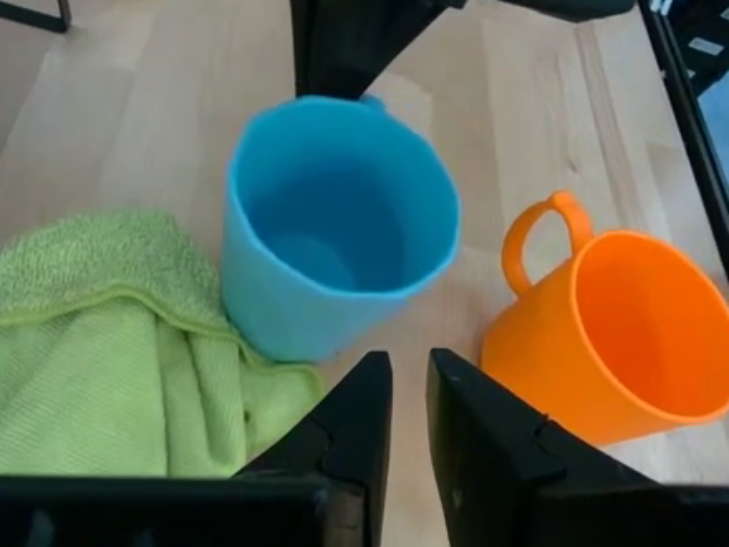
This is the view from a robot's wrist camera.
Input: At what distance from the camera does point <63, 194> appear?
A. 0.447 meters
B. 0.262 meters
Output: B
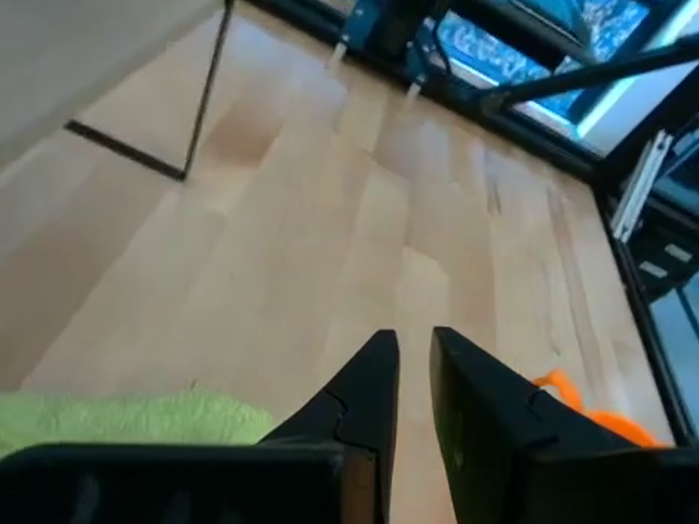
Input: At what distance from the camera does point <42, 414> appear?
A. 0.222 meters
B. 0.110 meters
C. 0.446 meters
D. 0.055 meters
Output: A
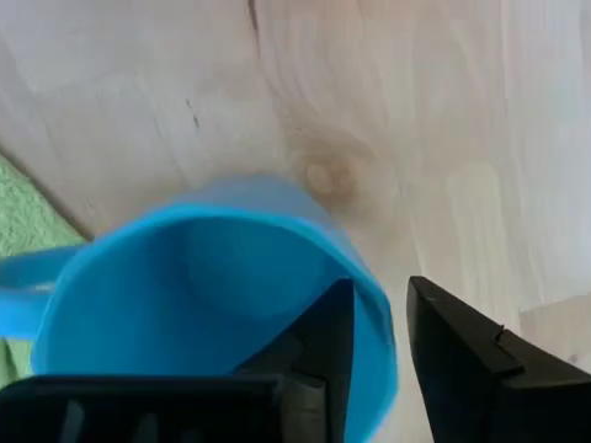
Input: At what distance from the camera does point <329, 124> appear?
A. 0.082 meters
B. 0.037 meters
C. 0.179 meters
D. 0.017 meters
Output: C
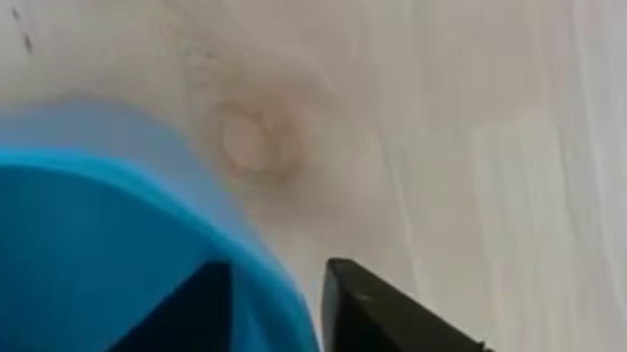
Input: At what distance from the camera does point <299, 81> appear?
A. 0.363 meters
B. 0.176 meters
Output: B
